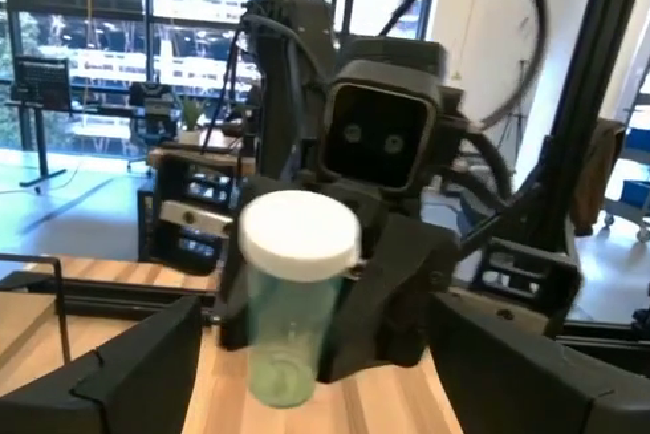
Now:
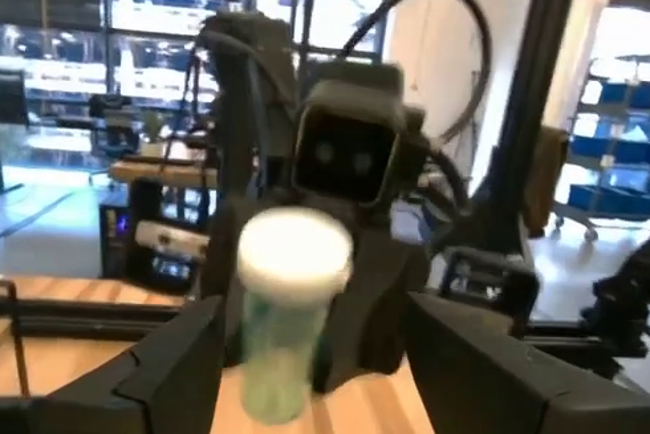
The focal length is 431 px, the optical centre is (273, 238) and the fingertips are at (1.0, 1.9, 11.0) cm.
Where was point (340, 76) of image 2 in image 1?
[375, 54]
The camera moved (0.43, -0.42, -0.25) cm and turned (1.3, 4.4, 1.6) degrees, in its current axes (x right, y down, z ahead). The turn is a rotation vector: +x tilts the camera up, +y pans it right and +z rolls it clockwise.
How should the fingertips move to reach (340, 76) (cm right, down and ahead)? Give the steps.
In image 1: (375, 54)
Lens distortion: small
With the camera's turn undone = (375, 54) rotated by (-1.3, -4.4, -1.6) degrees = (335, 66)
Shift in y = 66 − 76 = -10 px
Pixels from centre = 66 − 238 = -172 px
Depth = (focal length × move down − pixels from centre × move ahead) / shift = (431 × (-0.42) − (-172) × (-0.25)) / (-10) = (-181.02 − 43) / (-10) = -224.02 / (-10) = 22.4 cm
Right of the camera = (x − centre x) × depth / focal length = (340 − 273) × 22.4 / 431 = 3.5 cm
Down from the camera = (y − centre y) × depth / focal length = (76 − 238) × 22.4 / 431 = -8.4 cm
Offset = (right, down, depth) − fingertips = (3.5, -8.4, 22.4) − (1.0, 1.9, 11.0) = (2.5, -10.3, 11.4) cm
Between the fingers? no
